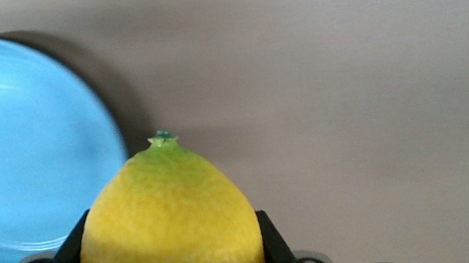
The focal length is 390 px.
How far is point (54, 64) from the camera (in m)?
0.267
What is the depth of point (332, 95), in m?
0.270
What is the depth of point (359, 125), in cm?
27.3
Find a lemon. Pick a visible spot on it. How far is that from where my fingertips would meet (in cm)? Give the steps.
Where the fingertips would meet: pixel (177, 222), depth ≈ 16.4 cm
Lemon: pixel (173, 251), depth ≈ 10.4 cm
Forward = object depth − fingertip depth = 10.4 − 16.4 = -6.0 cm
Right of the fingertips ≈ 0.3 cm
Down from the fingertips ≈ -1.4 cm
Distance = √(forward² + right² + down²) = √((-6.0)² + 0.3² + (-1.4)²) = 6.2 cm
